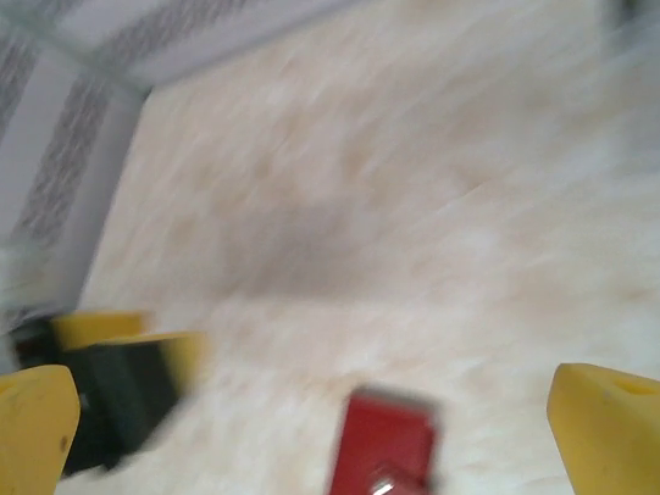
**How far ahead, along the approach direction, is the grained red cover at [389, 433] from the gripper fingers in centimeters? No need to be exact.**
17

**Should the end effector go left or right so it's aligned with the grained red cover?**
right

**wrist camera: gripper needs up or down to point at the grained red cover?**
down

